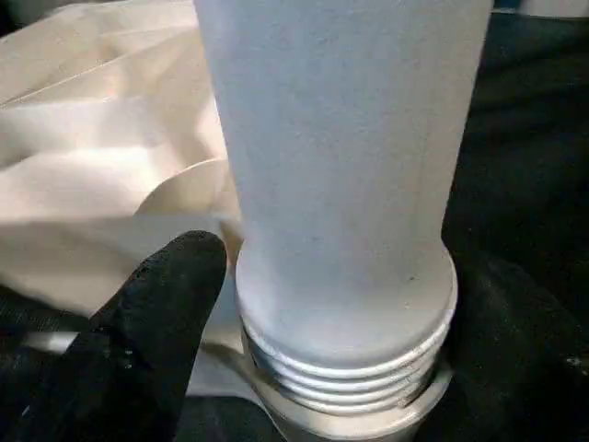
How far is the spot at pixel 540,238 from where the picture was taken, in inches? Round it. 7 in
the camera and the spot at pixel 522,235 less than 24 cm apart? Yep
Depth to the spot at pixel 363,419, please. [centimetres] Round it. 8 cm
